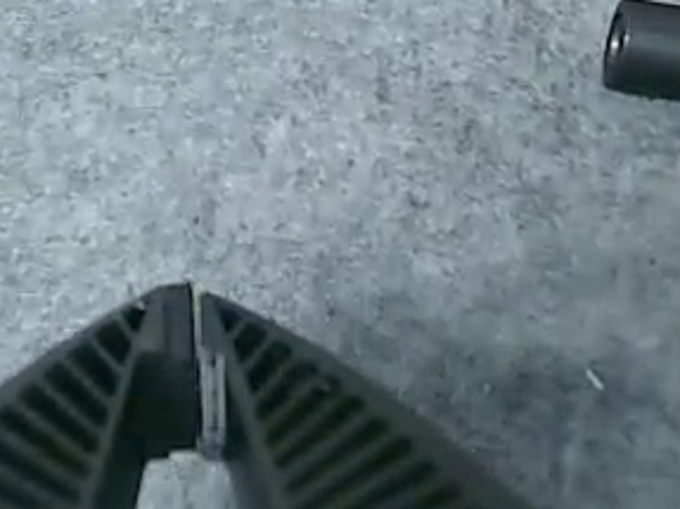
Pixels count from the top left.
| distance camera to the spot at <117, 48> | 219 millimeters |
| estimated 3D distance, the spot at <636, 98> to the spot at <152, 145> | 97 millimeters |
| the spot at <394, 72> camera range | 219 millimeters |
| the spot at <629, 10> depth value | 209 millimeters |
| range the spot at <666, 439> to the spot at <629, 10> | 80 millimeters |
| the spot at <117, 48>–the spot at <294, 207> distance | 53 millimeters |
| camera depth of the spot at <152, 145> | 209 millimeters |
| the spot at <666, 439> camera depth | 189 millimeters |
